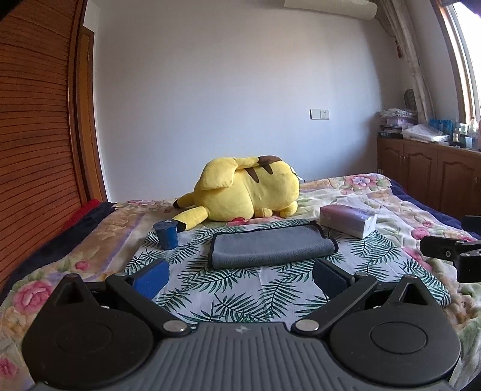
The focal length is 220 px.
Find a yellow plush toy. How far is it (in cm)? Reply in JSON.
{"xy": [233, 188], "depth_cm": 71.7}
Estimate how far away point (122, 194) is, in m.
1.707
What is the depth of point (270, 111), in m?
1.557
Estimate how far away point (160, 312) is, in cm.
6.7
